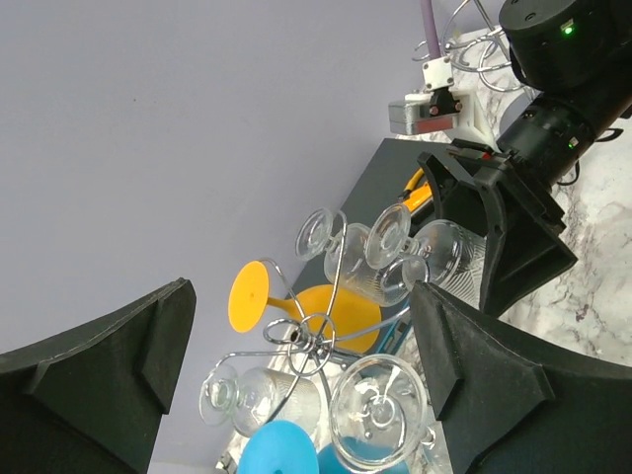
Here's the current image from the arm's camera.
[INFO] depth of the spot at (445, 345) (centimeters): 11.2
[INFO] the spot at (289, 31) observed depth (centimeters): 72.9
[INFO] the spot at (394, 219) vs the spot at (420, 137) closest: spot at (394, 219)
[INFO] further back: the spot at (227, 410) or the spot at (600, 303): spot at (600, 303)
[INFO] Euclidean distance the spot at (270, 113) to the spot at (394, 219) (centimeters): 51.5
